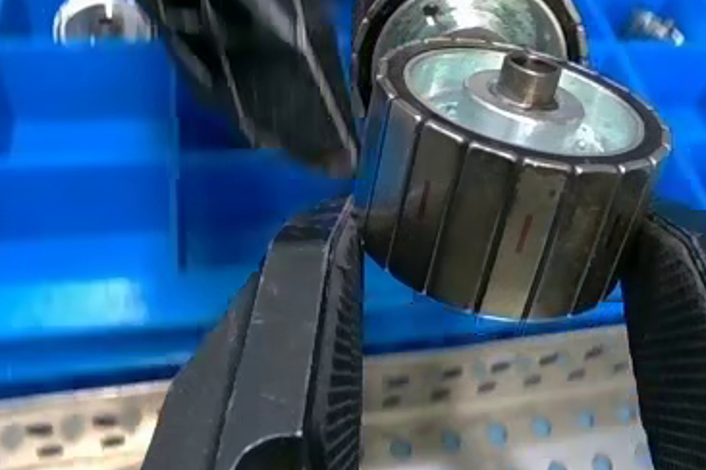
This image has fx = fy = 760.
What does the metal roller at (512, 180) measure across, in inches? 1.2 in.
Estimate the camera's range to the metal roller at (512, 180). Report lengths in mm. 79 mm.
